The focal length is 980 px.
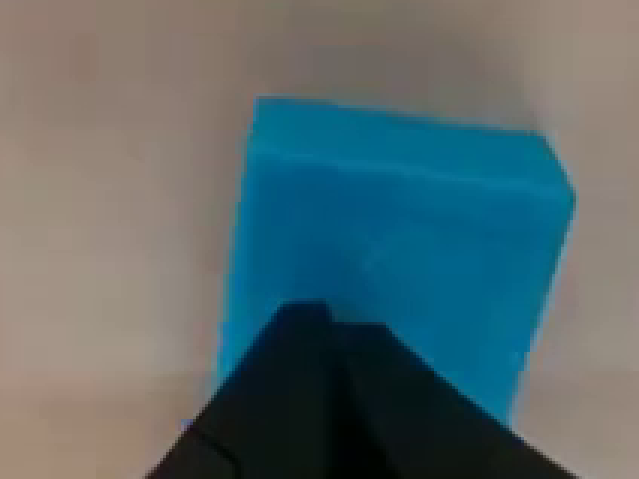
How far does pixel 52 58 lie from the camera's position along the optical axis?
3.97 inches

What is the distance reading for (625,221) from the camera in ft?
0.36

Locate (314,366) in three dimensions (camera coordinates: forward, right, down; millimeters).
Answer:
(89, -1, 11)

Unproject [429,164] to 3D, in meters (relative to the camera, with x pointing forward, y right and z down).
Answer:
(0.097, 0.011, -0.007)

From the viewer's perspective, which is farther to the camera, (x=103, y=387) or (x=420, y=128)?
(x=103, y=387)

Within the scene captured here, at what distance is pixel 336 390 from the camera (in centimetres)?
8.6

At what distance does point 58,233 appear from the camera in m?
0.11

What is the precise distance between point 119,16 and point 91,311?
1.48 inches

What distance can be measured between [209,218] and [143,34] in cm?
2.3

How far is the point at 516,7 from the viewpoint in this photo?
0.10 meters

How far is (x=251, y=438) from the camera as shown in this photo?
0.07 m

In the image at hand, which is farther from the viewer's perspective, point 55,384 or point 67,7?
point 55,384

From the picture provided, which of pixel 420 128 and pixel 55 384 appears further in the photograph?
pixel 55 384

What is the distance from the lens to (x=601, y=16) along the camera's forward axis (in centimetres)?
9.8

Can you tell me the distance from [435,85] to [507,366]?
0.101 ft

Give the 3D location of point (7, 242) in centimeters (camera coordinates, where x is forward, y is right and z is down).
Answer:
(11.2, -3.7, 0.0)

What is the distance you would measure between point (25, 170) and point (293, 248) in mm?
32

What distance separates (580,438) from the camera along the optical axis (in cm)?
12.6

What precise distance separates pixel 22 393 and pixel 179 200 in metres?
0.04

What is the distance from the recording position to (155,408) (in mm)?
125
